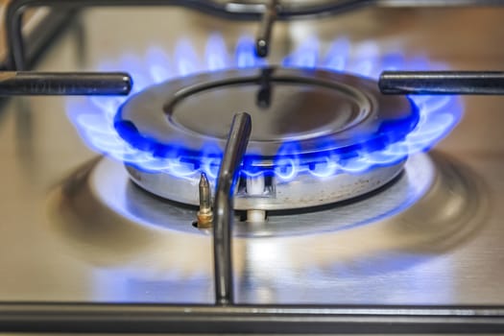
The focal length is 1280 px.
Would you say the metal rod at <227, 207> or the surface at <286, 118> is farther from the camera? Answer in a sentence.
That's the surface at <286, 118>.
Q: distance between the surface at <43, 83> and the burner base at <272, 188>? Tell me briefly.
Close to 2.5 inches.
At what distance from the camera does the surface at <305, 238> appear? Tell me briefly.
Roughly 11.9 inches from the viewpoint.
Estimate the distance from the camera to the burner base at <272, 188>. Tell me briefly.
Approximately 12.1 inches.
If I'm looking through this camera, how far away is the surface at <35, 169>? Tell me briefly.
Close to 13.6 inches.
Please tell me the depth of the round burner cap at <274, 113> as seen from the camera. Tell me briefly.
About 13.6 inches.
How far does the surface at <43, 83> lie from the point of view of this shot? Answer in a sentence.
The camera is 12.7 inches from the surface at <43, 83>.
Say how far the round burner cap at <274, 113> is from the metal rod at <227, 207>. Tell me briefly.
approx 3.3 inches
